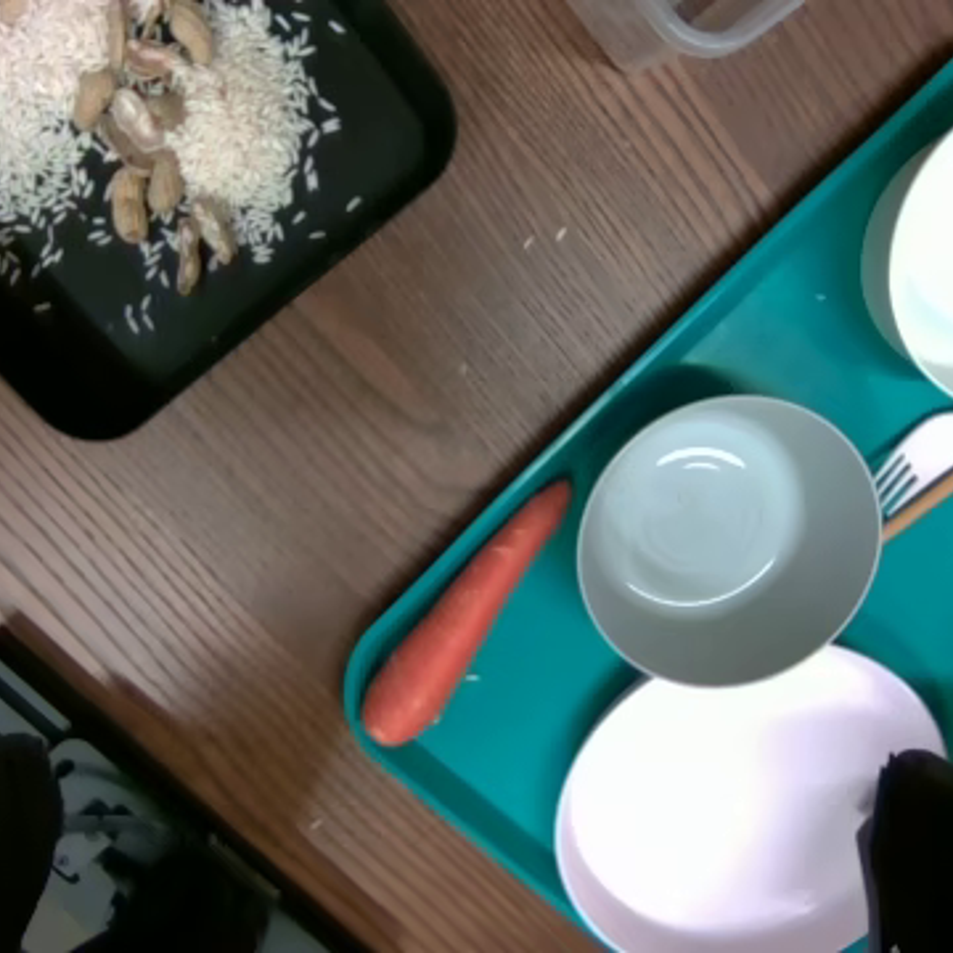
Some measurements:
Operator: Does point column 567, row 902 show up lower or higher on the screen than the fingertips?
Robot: lower
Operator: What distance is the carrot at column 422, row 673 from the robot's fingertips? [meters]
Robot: 0.269 meters
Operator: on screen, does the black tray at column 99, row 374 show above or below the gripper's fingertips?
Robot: above
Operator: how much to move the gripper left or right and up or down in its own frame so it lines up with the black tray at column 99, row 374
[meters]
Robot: left: 0.148 meters, down: 0.042 meters
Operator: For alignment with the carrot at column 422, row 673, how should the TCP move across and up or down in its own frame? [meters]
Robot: left: 0.019 meters, down: 0.159 meters
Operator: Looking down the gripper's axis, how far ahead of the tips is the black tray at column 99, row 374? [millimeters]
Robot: 257 millimeters
